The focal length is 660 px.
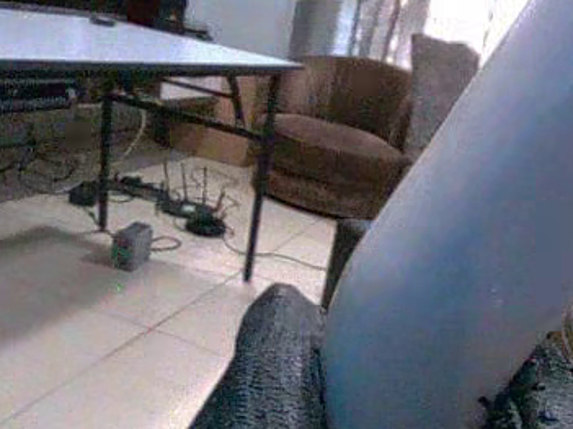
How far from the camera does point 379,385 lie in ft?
0.23

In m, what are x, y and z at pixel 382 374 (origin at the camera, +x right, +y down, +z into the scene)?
(0.010, 0.017, 0.069)

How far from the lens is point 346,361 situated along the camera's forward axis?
74mm

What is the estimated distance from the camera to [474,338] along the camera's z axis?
65 mm

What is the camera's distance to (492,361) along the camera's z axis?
6.5cm

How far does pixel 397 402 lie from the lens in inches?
2.66

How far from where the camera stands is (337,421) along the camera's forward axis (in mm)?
74

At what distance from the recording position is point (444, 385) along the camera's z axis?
0.07m

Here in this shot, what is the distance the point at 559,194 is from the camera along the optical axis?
0.06 metres

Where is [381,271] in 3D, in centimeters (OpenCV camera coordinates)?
(1.1, 0.7, 7.4)

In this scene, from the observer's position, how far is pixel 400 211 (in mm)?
79

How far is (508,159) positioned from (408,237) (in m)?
0.01

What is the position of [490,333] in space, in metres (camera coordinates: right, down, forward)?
(0.021, 0.012, 0.065)
